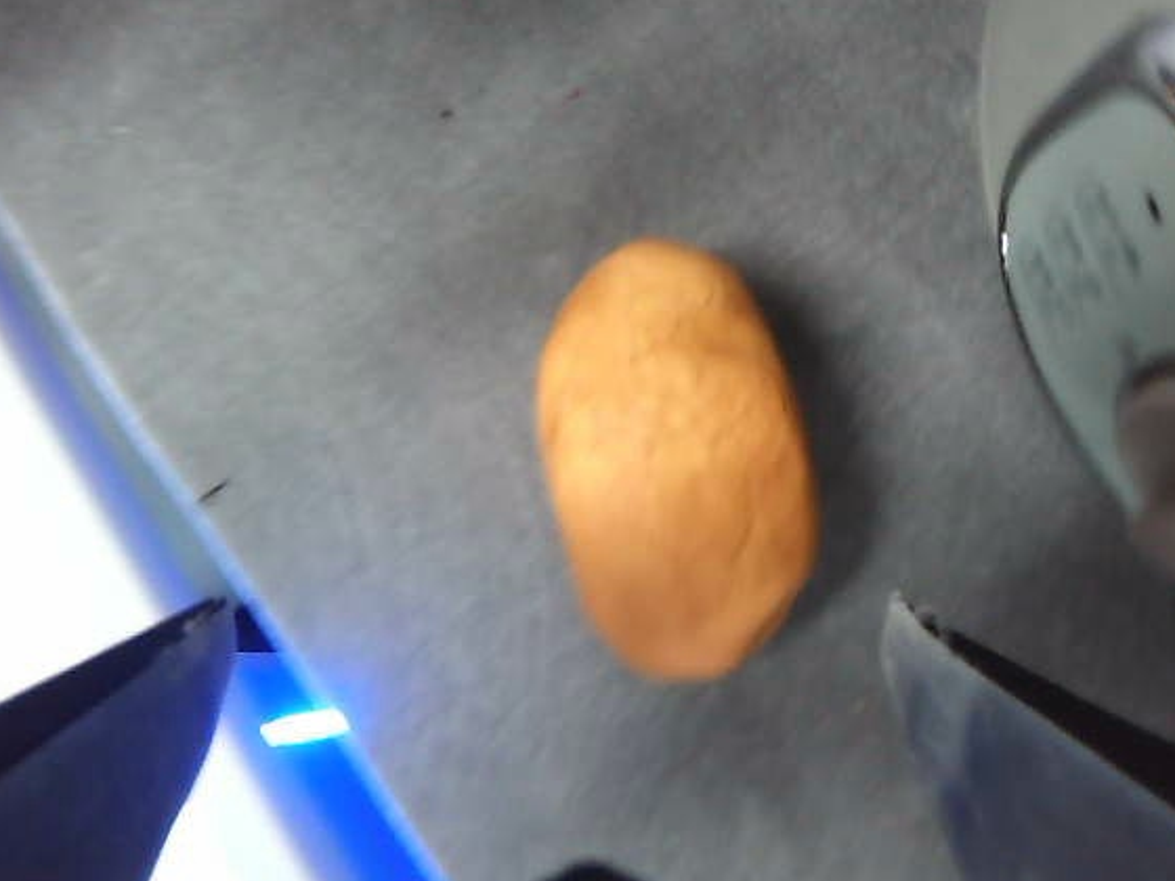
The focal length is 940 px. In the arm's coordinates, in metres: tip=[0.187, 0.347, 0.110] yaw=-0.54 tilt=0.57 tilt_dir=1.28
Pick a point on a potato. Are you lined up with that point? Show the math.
Potato: pixel (678, 456)
Where the gripper would land: (620, 621)
Error right in the picture ~ 0.013 m
Error up in the picture ~ 0.032 m
Picture right, in the arm's axes = (cos(yaw), sin(yaw)) = (cos(-0.54), sin(-0.54)) = (0.858, -0.514)
Picture up, in the arm's axes = (-sin(yaw), cos(yaw)) = (0.514, 0.858)
Move = error right * picture right + error up * picture up = 0.013 * (0.858, -0.514) + 0.032 * (0.514, 0.858) = (0.028, 0.021) m
New position = tip + move = (0.187, 0.347) + (0.028, 0.021) = (0.215, 0.368) m
Distance to move = sqrt(0.028**2 + 0.021**2) = 0.035 m
Lined up (within 0.02 m)? 0.035 >= 0.02, so no
